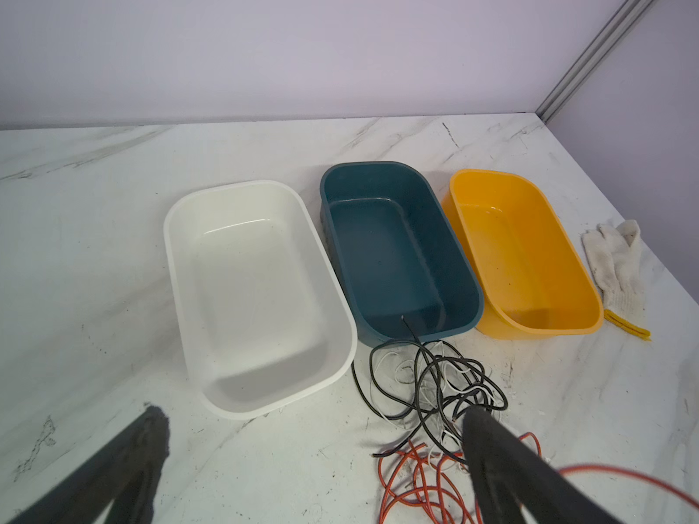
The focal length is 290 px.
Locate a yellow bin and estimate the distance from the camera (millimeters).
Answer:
(473, 181), 495 millimeters

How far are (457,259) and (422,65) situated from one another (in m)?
0.388

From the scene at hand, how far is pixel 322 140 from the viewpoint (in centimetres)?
52.5

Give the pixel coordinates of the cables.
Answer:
(433, 390)

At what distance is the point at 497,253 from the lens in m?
0.498

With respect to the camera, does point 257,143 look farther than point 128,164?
Yes

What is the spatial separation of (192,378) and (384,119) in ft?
1.794

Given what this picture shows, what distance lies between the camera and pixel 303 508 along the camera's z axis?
27.9 centimetres

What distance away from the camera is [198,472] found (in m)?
0.268

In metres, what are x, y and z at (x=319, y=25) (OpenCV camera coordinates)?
(-0.048, -0.346, 0.453)

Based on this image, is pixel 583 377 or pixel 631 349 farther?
pixel 631 349

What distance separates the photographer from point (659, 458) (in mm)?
404

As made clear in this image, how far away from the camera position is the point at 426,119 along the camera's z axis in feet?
2.082

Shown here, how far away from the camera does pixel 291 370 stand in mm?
329

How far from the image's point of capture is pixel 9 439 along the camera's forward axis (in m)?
0.237

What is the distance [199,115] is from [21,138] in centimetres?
25.2

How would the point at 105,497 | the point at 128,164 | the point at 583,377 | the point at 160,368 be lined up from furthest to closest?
the point at 583,377, the point at 128,164, the point at 160,368, the point at 105,497

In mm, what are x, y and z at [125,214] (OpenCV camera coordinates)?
(-301, -59, 364)
